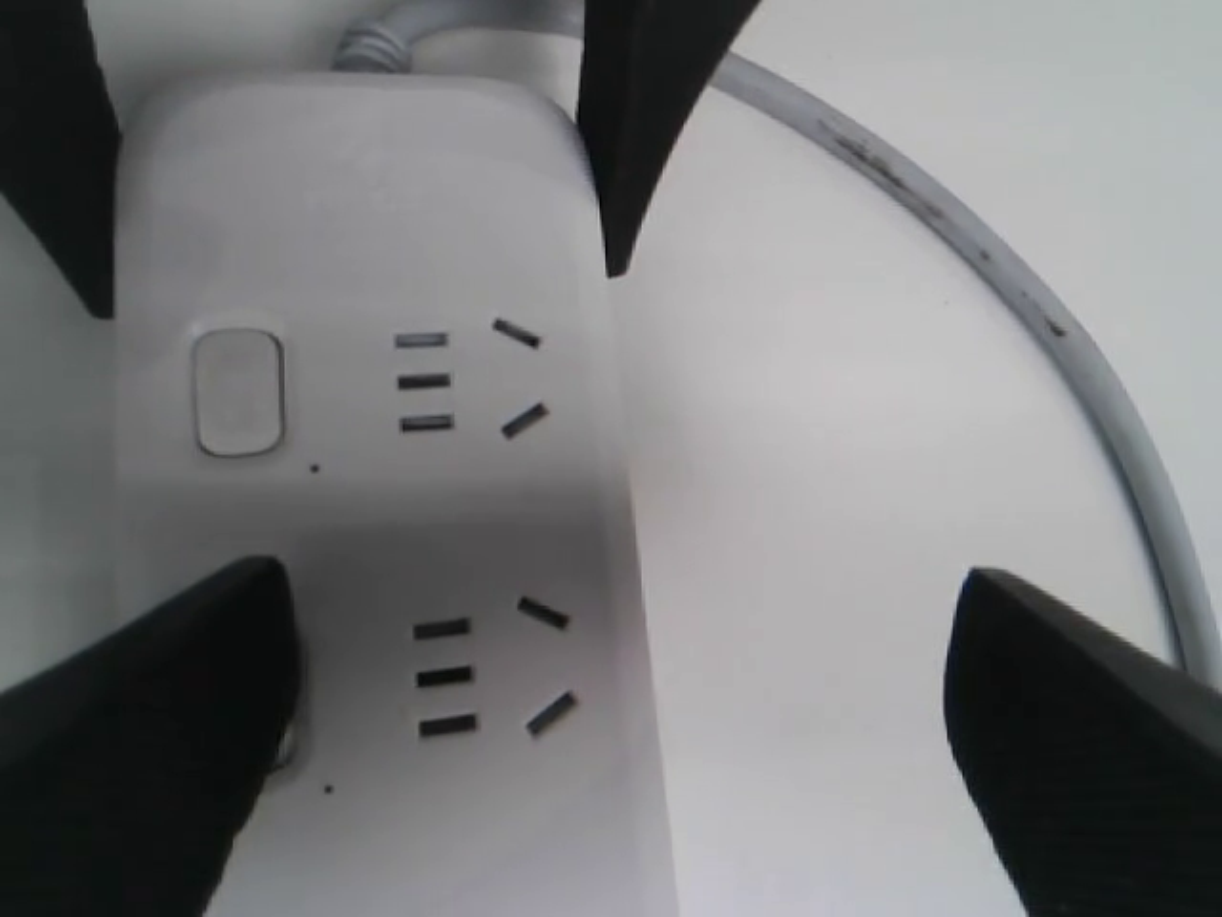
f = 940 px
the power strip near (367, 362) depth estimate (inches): 4.9
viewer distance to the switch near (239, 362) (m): 0.120
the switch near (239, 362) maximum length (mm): 16
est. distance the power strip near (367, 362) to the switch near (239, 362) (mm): 16
